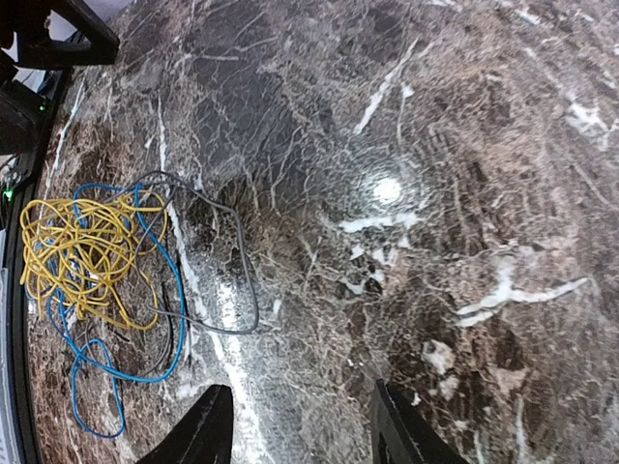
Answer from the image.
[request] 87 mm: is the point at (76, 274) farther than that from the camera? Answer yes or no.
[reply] Yes.
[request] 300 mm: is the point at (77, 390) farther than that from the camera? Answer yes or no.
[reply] No.
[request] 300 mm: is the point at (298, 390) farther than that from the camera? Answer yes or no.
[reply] No.
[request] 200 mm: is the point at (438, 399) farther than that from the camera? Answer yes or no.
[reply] No.
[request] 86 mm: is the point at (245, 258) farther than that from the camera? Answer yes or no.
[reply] Yes.
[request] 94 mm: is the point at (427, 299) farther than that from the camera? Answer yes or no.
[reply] Yes.
